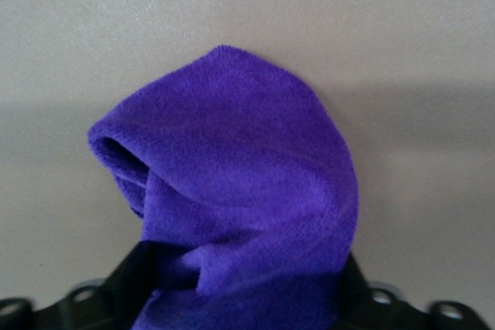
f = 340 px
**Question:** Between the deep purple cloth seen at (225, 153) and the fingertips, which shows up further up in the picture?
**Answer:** the deep purple cloth seen at (225, 153)

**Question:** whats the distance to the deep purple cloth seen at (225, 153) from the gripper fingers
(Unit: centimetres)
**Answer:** 7.2 centimetres

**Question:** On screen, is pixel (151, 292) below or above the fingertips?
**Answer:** below

